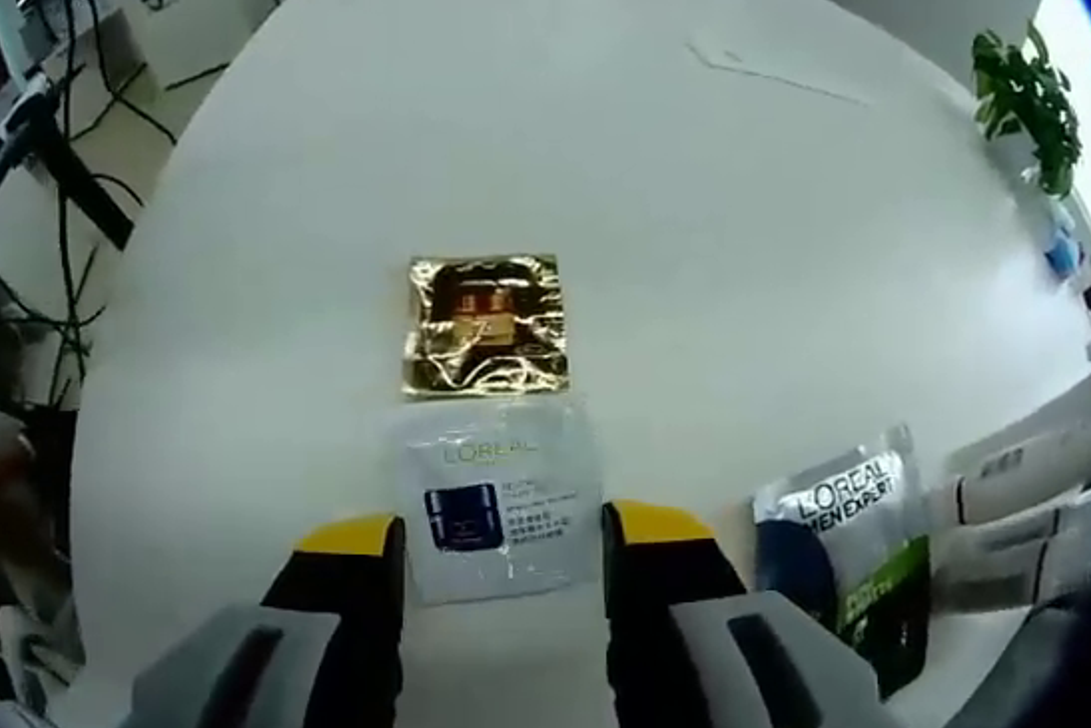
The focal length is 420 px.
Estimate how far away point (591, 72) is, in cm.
26.1
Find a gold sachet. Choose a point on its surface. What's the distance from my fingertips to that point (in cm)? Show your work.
Where the fingertips would meet: at (494, 477), depth: about 12.4 cm
Gold sachet: at (487, 336), depth: about 16.7 cm
Ahead = object depth - fingertip depth = 16.7 - 12.4 = 4.3 cm
Right of the fingertips: about -0.3 cm
Down from the fingertips: about -4.2 cm
Distance = sqrt(ahead^2 + right^2 + down^2) = sqrt(4.3^2 + (-0.3)^2 + (-4.2)^2) = 6.0 cm
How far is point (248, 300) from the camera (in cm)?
17.7
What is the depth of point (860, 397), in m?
0.148
